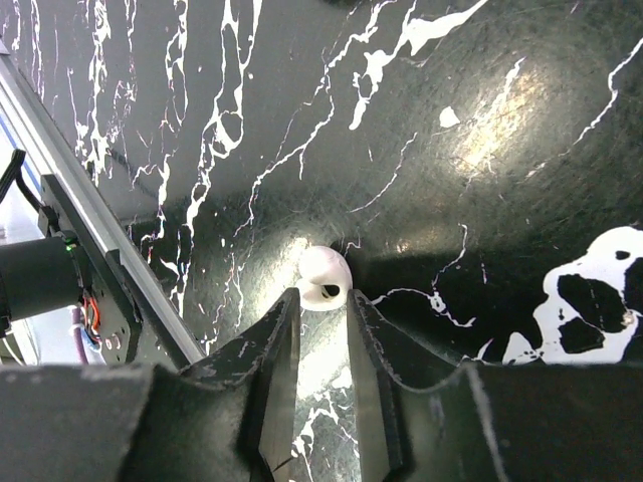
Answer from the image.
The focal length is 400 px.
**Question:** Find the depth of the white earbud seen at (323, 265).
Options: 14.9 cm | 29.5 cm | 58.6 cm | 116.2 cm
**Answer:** 14.9 cm

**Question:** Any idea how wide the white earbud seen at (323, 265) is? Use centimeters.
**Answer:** 2.0 cm.

